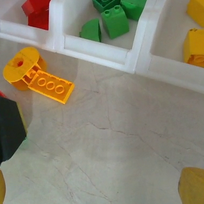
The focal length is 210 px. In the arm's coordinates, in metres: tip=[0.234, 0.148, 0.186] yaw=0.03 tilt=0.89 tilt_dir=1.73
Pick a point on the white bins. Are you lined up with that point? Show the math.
White bins: at (96, 52)
Where the gripper would land if it went straight down: (114, 189)
Gap right in the picture ~ -0.012 m
Gap up in the picture ~ 0.168 m
Picture right, in the arm's axes = (cos(yaw), sin(yaw)) = (cos(0.03), sin(0.03)) = (1.000, 0.030)
Picture up, in the arm's axes = (-sin(yaw), cos(yaw)) = (-0.030, 1.000)
Move = gap right * picture right + gap up * picture up = -0.012 * (1.000, 0.030) + 0.168 * (-0.030, 1.000) = (-0.017, 0.168) m
New position = tip + move = (0.234, 0.148) + (-0.017, 0.168) = (0.217, 0.316) m
Length of the move = sqrt((-0.017)**2 + 0.168**2) = 0.169 m
Lined up (within 0.02 m)? 0.169 >= 0.02, so no
